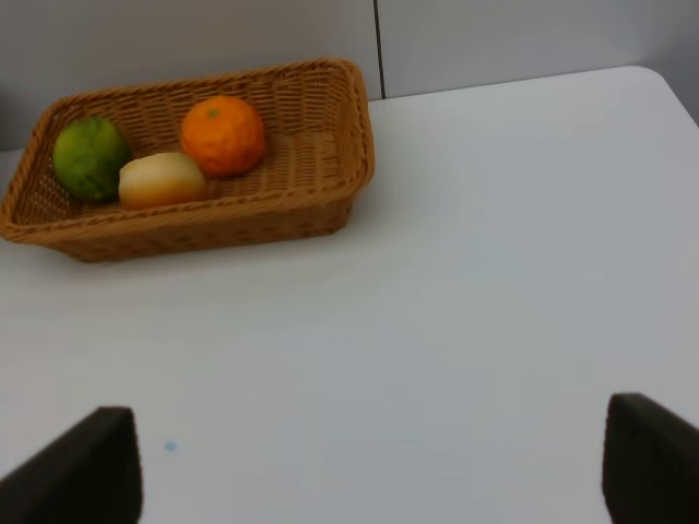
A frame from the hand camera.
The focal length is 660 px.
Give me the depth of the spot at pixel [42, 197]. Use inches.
About 21.9 in from the camera.

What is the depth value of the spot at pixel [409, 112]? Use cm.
Approximately 66.1 cm.

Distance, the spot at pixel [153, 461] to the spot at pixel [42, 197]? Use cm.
They're about 26.3 cm apart.

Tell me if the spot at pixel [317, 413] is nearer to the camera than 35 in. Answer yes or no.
yes

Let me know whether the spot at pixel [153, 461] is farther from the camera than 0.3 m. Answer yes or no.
yes

